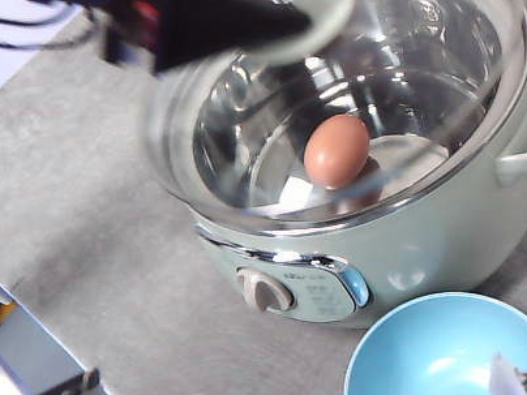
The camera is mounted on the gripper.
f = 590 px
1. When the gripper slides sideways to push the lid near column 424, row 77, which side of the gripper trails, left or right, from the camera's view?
left
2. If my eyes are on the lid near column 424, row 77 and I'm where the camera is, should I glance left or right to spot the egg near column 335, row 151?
left
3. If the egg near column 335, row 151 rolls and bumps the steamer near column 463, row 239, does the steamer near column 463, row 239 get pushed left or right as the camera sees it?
right
